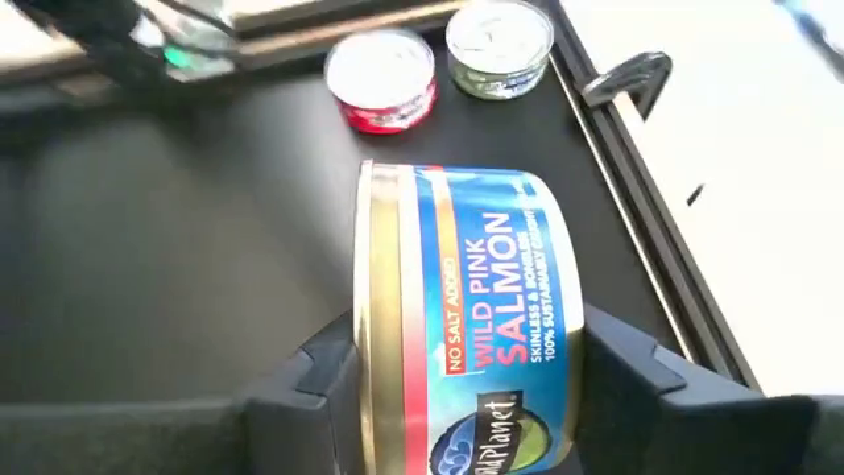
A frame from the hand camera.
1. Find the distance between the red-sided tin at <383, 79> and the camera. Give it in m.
The red-sided tin at <383, 79> sits about 0.336 m away.
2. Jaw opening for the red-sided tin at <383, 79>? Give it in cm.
About 8.5 cm across.
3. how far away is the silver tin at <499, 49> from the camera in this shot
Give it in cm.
Roughly 34.5 cm from the viewpoint.
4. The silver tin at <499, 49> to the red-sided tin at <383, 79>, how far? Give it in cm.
They're about 9.7 cm apart.
